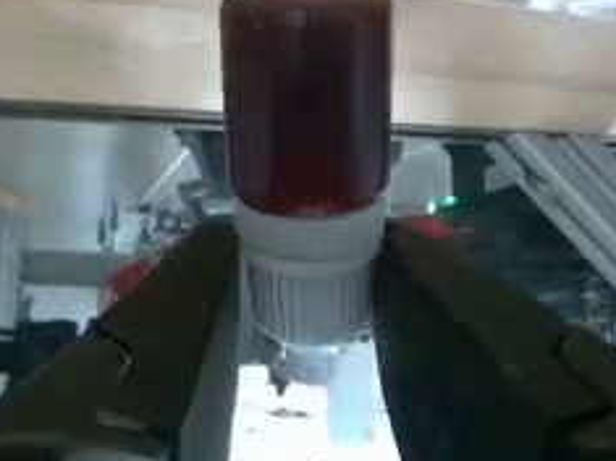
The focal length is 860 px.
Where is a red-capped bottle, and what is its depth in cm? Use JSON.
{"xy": [305, 30], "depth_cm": 8.4}
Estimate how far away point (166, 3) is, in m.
0.14
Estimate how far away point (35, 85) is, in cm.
19.7
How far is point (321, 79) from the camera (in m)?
0.09
